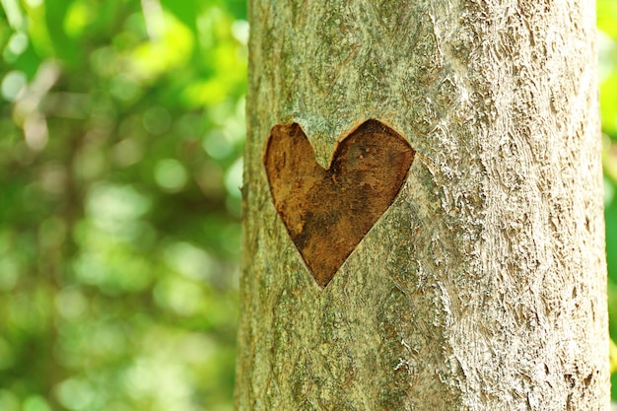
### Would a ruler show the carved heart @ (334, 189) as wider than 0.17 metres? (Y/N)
N

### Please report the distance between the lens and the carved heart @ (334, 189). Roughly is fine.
Somewhere near 24 inches.

